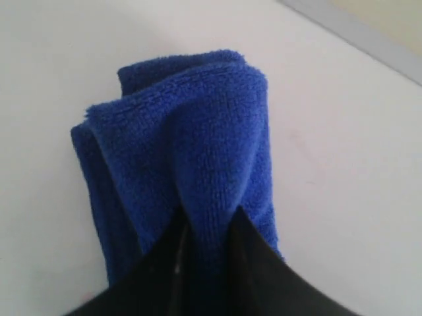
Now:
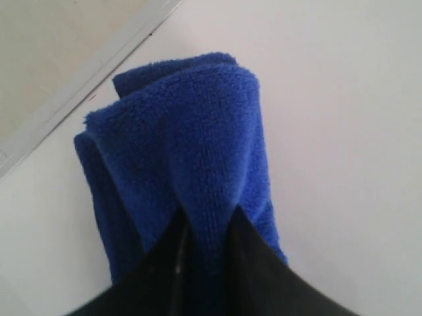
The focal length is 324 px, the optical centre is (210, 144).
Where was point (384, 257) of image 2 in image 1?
[35, 125]
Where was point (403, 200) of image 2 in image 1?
[53, 66]
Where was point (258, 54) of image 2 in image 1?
out of view
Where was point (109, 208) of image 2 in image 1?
moved
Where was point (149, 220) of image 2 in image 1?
moved
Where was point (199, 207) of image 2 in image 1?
moved
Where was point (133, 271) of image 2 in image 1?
on the gripper
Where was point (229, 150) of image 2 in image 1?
moved
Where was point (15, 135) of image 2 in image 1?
out of view
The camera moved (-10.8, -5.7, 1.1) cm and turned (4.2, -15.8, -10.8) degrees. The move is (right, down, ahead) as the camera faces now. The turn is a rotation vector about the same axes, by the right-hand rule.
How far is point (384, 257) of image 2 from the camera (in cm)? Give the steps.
Same point in image 1: (35, 125)
Lens distortion: small
With the camera's turn undone = (35, 125) rotated by (-4.2, 15.8, 10.8) degrees = (141, 128)
Shift in x = 141 - 384 = -243 px
Pixels from centre = 141 - 210 = -69 px
Depth = (focal length * move right - pixels from centre * move ahead) / shift = (324 * (-10.8) - (-69) * 1.1) / (-243) = (-3499.2 - (-75.9)) / (-243) = -3423.3 / (-243) = 14.1 cm
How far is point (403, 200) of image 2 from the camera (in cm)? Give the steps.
Same point in image 1: (53, 66)
Lens distortion: small
With the camera's turn undone = (53, 66) rotated by (-4.2, 15.8, 10.8) degrees = (167, 79)
Shift in x = 167 - 403 = -236 px
Pixels from centre = 167 - 210 = -43 px
Depth = (focal length * move right - pixels from centre * move ahead) / shift = (324 * (-10.8) - (-43) * 1.1) / (-236) = (-3499.2 - (-47.3)) / (-236) = -3451.9 / (-236) = 14.6 cm
